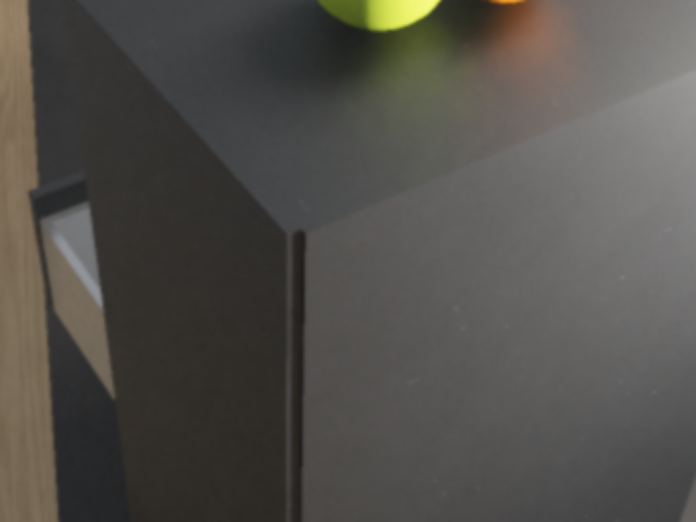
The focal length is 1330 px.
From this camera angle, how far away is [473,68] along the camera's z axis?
711 mm

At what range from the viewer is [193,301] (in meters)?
0.77

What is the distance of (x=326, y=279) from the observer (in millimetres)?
644

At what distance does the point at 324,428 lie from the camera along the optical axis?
72.5cm

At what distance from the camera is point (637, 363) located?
89.5 centimetres

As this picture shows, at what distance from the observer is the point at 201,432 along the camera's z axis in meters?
0.85

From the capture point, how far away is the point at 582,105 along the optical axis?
27.18 inches
